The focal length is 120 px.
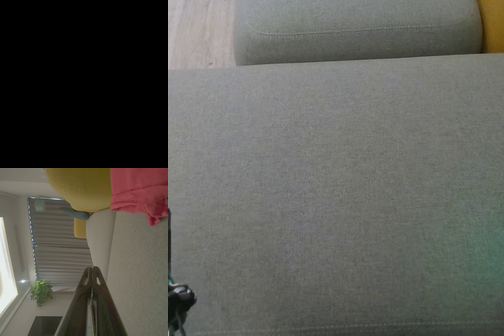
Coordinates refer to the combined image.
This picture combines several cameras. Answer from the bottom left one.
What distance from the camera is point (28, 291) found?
4.106 m

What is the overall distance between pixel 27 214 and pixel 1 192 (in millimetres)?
1008

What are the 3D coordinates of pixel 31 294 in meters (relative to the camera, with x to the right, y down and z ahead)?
(-1.631, 1.331, 3.560)

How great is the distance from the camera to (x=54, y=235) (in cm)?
389.1

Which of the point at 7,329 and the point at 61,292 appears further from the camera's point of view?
the point at 61,292

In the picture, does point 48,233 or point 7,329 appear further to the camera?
point 48,233

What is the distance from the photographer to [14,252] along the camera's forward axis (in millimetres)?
3481

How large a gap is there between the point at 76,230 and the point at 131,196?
2.836m

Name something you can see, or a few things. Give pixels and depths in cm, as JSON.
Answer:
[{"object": "plant", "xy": [40, 291], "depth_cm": 346.8}, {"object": "garment", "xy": [146, 194], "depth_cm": 13.0}]

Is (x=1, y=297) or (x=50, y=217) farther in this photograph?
(x=50, y=217)

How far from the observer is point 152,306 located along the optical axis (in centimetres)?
16.8

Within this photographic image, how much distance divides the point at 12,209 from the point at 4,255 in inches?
51.13

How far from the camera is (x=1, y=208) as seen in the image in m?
2.888

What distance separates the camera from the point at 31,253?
13.252 feet

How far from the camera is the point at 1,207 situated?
9.423ft

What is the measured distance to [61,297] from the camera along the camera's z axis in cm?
378.6

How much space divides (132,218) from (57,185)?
1.370 feet

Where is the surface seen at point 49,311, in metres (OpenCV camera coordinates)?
(-0.981, 1.697, 3.223)
